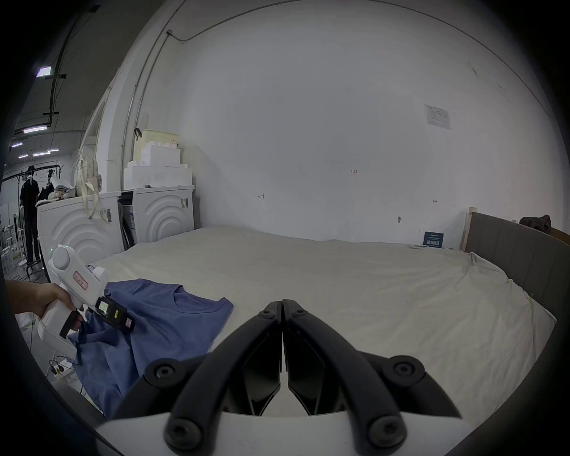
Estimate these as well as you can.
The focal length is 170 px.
When point (317, 372) and point (301, 227) are compared by camera distance, the farther is point (301, 227).
From the look of it, point (386, 284) is 20.0 in from the camera.
The distance between the lens and point (294, 229) is 46.6 in.
Relative to the camera, point (216, 157) sits at a depth of 49.8 in.
From the look of it, point (259, 196) is 47.9 in from the camera.
The z-distance from the camera to point (224, 89) is 43.5 in.
The real-world distance between point (294, 229) and point (301, 227) is approximately 2.1 in.
